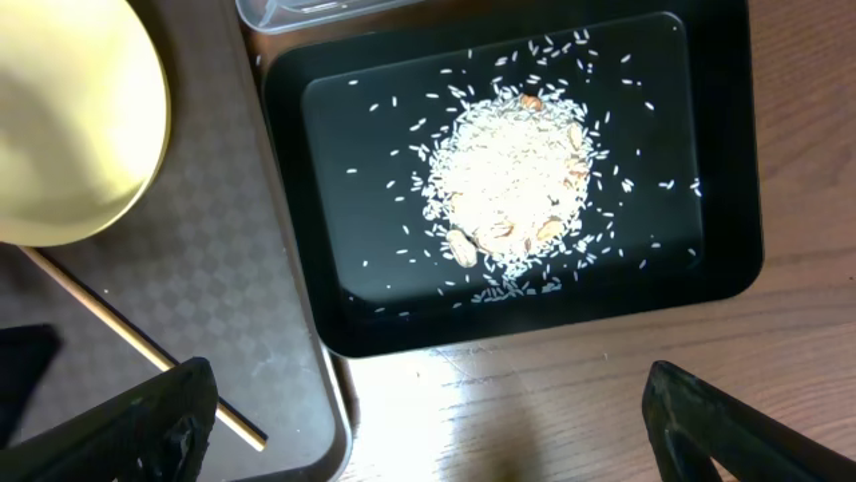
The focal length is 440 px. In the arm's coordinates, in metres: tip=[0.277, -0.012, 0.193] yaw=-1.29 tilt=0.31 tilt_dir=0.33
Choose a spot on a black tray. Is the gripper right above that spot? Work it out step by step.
Black tray: at (361, 161)
Where the gripper would land: (430, 255)
Offset right in the image ~ -0.045 m
Offset up in the image ~ 0.063 m
Image right, in the arm's axes = (cos(yaw), sin(yaw)) = (cos(-1.29), sin(-1.29)) = (0.277, -0.961)
Image up, in the arm's axes = (-sin(yaw), cos(yaw)) = (0.961, 0.277)
Move = offset right * image right + offset up * image up = -0.045 * (0.277, -0.961) + 0.063 * (0.961, 0.277) = (0.048, 0.061) m
New position = tip + move = (0.277, -0.012) + (0.048, 0.061) = (0.325, 0.049) m
Length of the move = sqrt(0.048**2 + 0.061**2) = 0.078 m
Lined up (within 0.02 m)? 0.078 >= 0.02, so no
